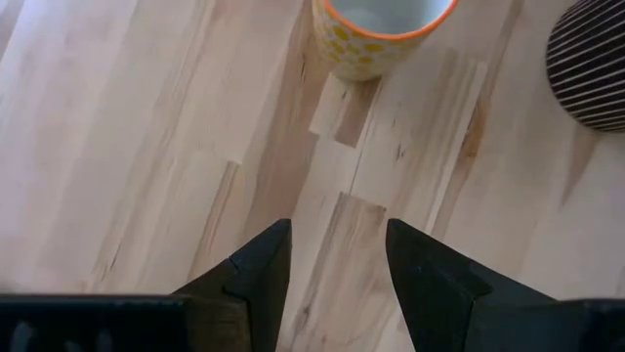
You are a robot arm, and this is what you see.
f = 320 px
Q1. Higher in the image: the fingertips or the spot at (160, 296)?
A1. the fingertips

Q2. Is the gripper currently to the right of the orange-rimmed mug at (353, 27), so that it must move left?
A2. no

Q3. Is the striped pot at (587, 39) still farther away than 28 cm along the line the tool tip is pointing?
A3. no

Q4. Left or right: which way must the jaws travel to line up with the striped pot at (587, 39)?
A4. right

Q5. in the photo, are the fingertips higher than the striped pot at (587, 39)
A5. no

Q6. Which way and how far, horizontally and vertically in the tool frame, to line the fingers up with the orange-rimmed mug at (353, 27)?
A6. right 0.01 m; up 0.07 m

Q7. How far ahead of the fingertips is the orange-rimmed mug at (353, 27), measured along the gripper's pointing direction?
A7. 0.09 m

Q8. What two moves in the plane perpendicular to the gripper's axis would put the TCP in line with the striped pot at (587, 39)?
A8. right 0.20 m; up 0.07 m

